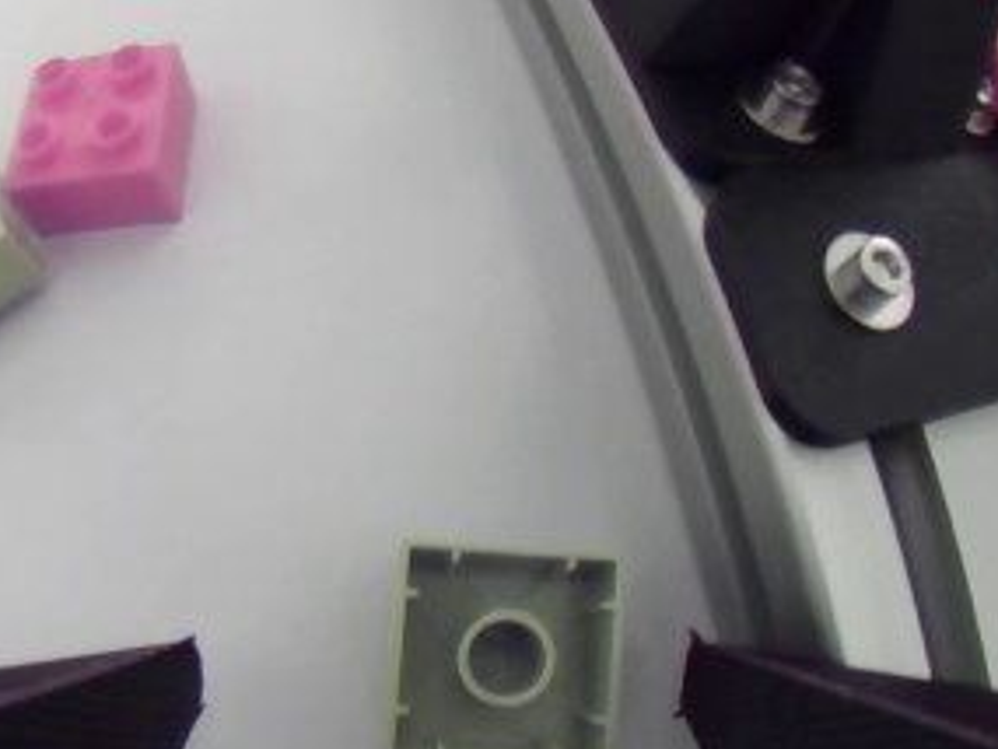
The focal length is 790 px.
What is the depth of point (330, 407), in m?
0.14
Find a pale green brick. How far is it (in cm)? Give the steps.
Pixel: (502, 656)
Opposite edges: (395, 653), (618, 669)
Apparent size = sqrt((618 - 395)^2 + (669 - 653)^2) = 224 px
Real size ≈ 3.2 cm
Distance = focal length * real size / apparent size = 790 * 3.2 / 224 = 11.3 cm
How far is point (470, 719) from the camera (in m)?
0.11
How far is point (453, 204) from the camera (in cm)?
14.7
